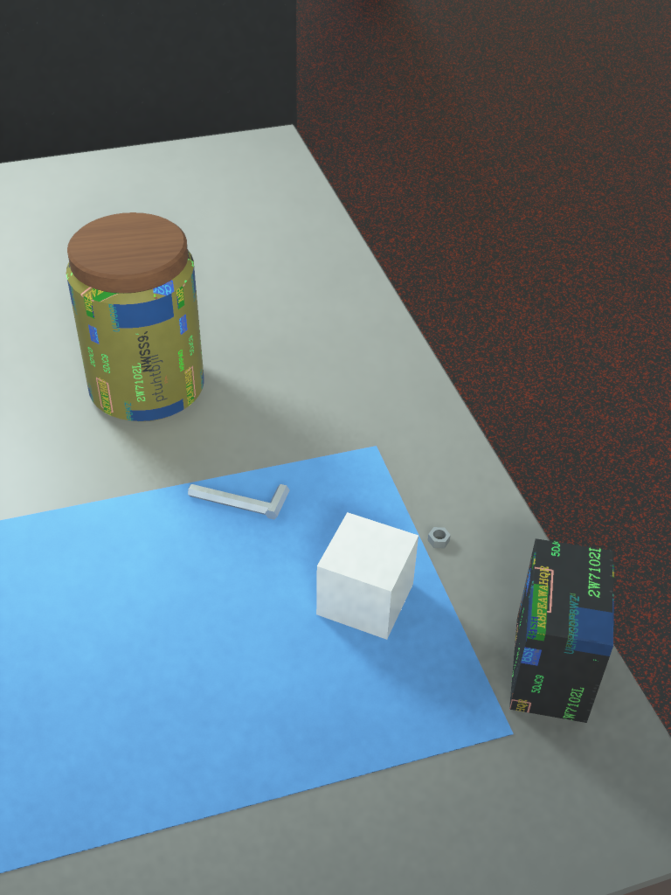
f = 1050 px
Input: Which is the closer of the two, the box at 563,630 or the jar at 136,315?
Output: The box
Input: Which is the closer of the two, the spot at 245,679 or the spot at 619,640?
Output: The spot at 245,679
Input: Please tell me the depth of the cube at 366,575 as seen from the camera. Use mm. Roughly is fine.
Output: Around 620 millimeters
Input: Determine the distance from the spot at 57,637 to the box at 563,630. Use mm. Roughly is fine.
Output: Around 304 millimeters
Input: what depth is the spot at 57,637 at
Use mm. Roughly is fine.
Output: Around 641 millimeters
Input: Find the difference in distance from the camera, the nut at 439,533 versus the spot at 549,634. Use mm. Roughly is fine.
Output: Around 149 millimeters
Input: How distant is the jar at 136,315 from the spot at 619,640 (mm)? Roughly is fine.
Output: Around 964 millimeters
